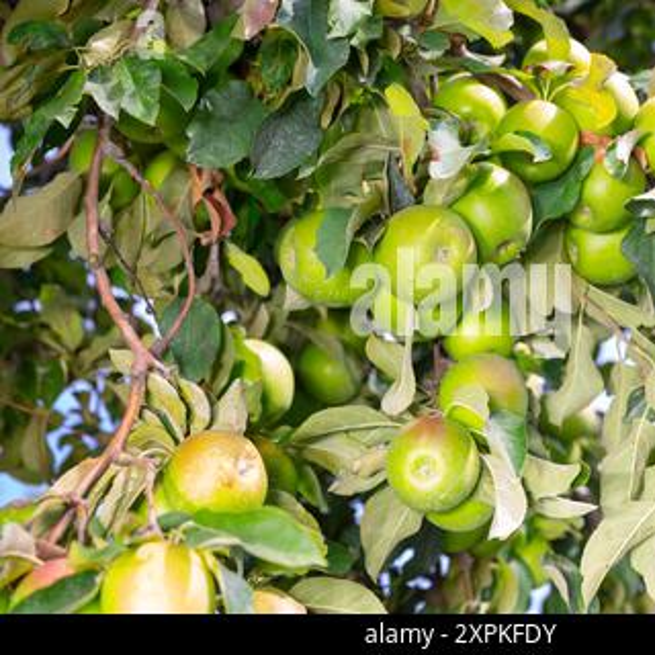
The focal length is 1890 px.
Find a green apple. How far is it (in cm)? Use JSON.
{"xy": [496, 213], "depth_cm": 131.8}
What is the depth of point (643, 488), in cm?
143.9
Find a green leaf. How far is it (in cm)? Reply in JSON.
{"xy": [269, 537], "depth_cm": 107.8}
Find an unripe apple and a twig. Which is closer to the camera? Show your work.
Unripe apple: at (158, 582), depth ≈ 105.0 cm
Twig: at (125, 330), depth ≈ 129.3 cm
Compare the depths: 105.0 < 129.3
Closer: unripe apple
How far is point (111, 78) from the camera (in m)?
1.283
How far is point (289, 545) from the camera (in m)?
1.074
